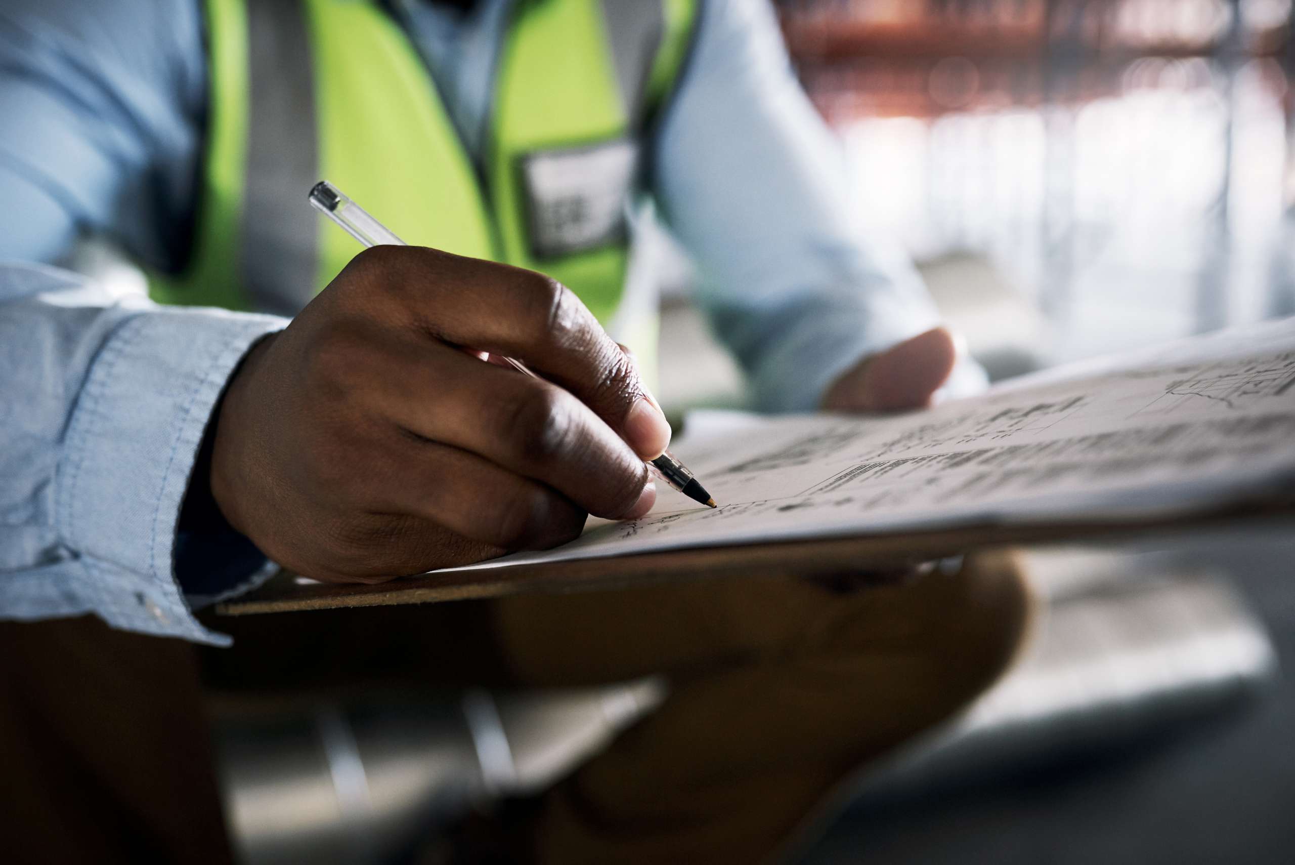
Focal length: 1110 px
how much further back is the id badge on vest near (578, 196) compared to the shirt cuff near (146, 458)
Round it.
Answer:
35 cm.
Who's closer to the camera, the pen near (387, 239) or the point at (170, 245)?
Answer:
The pen near (387, 239).
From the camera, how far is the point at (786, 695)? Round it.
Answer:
53 cm.
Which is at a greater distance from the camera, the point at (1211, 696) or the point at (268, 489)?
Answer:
The point at (1211, 696).
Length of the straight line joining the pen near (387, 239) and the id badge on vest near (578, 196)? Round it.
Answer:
35 cm.
